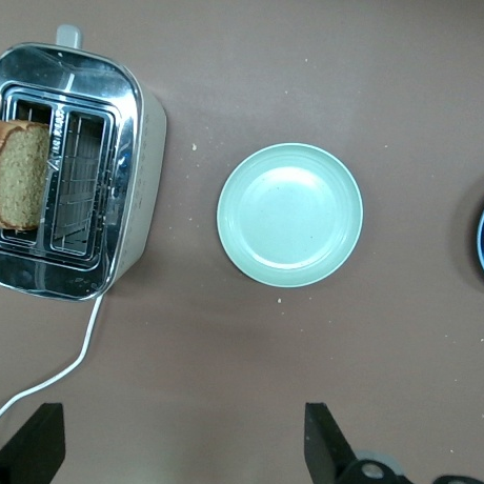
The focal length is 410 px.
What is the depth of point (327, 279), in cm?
59.8
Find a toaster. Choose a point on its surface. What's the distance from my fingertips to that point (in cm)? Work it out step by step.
Where the fingertips would meet: at (186, 410), depth ≈ 16.4 cm
Toaster: at (135, 158), depth ≈ 39.9 cm
Ahead = object depth - fingertip depth = 39.9 - 16.4 = 23.5 cm
Right of the fingertips ≈ -6.5 cm
Down from the fingertips ≈ -15.9 cm
Straight-line distance = √(ahead² + right² + down²) = √(23.5² + (-6.5)² + (-15.9)²) = 29.1 cm
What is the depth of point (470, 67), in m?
0.534
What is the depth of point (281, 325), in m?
0.614
